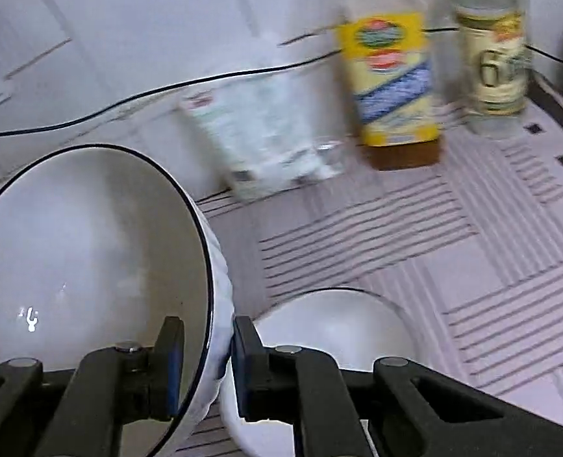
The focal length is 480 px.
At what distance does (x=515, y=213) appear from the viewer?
1.313ft

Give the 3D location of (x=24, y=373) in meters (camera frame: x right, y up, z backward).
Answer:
(-0.045, -0.027, -0.075)

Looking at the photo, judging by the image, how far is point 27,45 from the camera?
0.372 metres

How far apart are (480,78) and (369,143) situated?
12.7cm

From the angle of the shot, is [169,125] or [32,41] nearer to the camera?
[32,41]

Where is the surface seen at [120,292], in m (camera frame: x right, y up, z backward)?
(-0.055, -0.022, -0.160)

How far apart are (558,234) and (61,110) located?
47.7cm

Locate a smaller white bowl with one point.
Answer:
[330, 336]

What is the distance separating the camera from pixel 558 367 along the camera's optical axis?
0.995 ft

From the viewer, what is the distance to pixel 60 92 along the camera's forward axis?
41.4 cm

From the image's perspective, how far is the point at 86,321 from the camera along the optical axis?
16.1cm

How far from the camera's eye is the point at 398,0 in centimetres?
34.8

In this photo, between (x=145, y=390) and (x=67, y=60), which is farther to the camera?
(x=67, y=60)

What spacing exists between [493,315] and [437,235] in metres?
0.092

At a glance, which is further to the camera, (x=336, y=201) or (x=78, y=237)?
(x=336, y=201)

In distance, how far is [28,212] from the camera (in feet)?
0.515

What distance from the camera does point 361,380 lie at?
0.304 feet

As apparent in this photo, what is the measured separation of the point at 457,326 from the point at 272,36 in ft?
0.955
